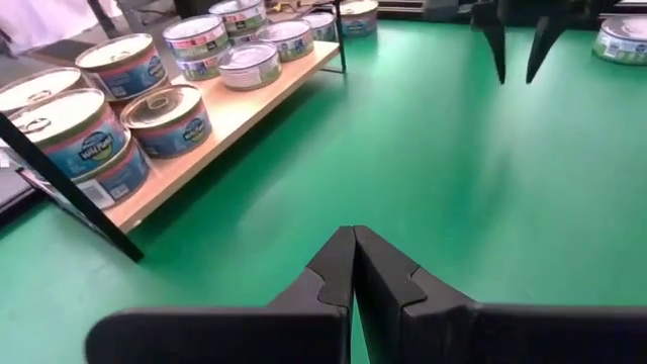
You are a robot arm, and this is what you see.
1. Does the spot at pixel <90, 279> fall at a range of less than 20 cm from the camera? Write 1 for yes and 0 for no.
0
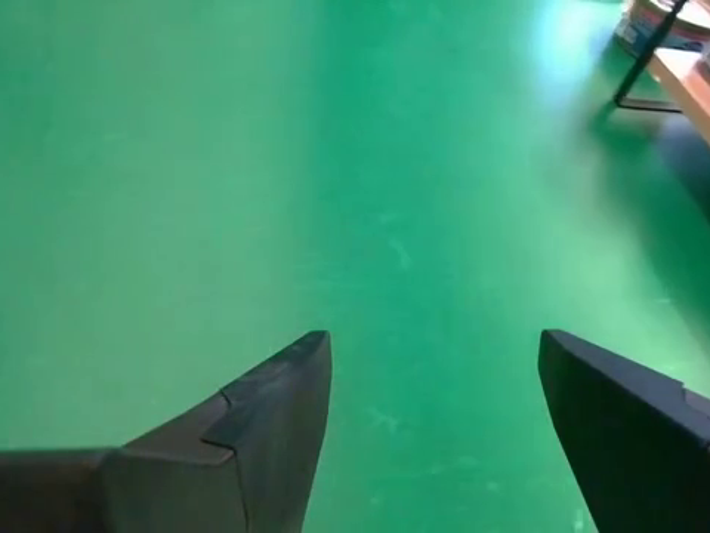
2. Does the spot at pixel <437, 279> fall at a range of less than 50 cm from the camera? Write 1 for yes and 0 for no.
1
